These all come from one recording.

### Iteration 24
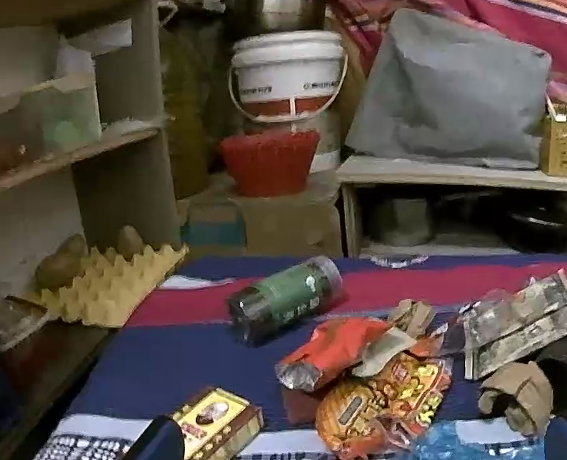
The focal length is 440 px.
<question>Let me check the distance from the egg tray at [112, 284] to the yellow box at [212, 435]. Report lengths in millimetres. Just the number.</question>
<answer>563</answer>
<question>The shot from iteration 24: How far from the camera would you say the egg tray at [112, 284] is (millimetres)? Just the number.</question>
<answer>791</answer>

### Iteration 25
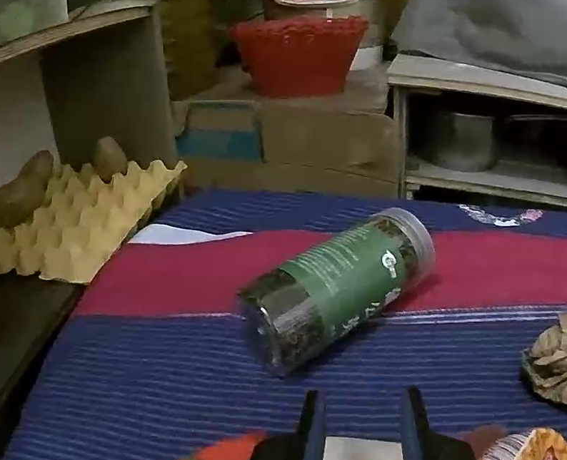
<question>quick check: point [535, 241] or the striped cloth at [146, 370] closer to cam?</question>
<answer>striped cloth at [146, 370]</answer>
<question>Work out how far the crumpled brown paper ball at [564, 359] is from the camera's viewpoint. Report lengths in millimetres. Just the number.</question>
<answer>194</answer>

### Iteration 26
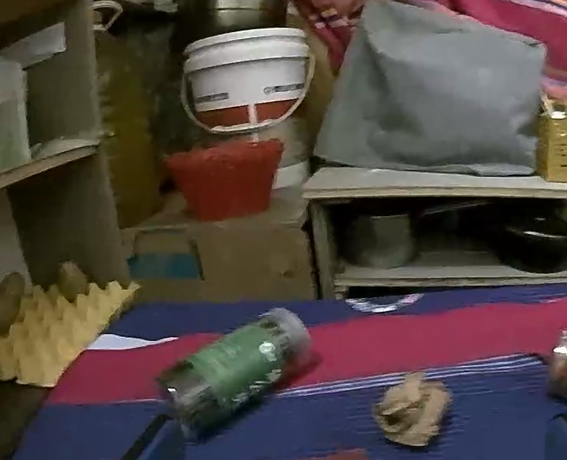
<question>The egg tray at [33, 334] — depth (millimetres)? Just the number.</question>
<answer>637</answer>

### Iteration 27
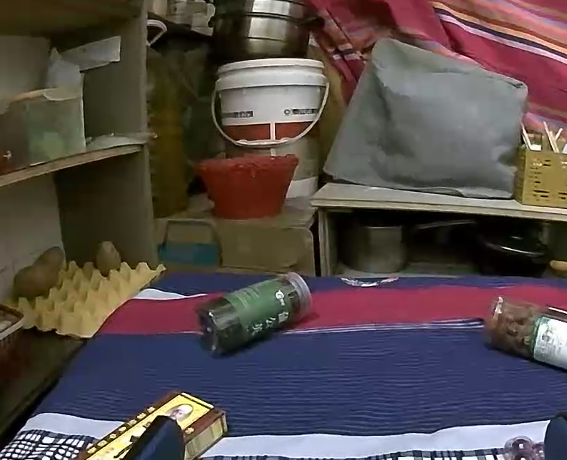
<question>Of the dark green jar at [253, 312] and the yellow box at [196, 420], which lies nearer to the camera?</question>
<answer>yellow box</answer>
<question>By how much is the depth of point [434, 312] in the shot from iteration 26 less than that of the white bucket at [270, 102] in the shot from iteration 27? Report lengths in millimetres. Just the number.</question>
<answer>669</answer>
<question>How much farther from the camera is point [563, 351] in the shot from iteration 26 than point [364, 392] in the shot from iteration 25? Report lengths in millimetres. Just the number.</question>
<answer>42</answer>
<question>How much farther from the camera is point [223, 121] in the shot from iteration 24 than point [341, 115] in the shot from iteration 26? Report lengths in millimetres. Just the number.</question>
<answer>224</answer>
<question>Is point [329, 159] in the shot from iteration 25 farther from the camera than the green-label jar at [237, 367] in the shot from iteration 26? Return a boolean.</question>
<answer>True</answer>
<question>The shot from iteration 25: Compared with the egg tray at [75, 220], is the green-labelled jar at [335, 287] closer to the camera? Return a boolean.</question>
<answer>True</answer>
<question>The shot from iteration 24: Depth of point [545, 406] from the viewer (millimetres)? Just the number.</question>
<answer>267</answer>
